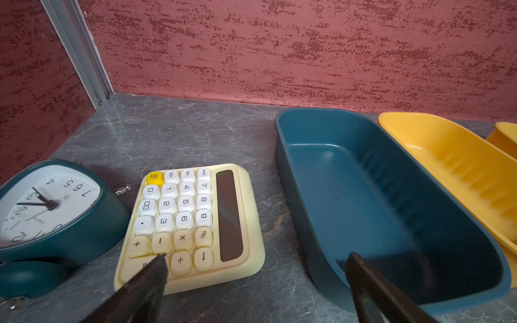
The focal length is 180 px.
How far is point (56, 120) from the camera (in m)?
0.314
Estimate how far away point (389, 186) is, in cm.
24.6
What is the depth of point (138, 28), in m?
0.339
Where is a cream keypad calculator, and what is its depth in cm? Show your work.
Position in the image: (194, 220)
Edge pixels: (125, 236), (259, 222)
Apparent span = √((259 − 125)² + (236 − 222)²) = 135 px
Physical span ≈ 12.5 cm
Distance from the camera = focal length × physical span ÷ apparent span = 180 × 12.5 ÷ 135 = 16.7 cm
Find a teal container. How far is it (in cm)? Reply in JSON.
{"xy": [370, 205], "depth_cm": 24.3}
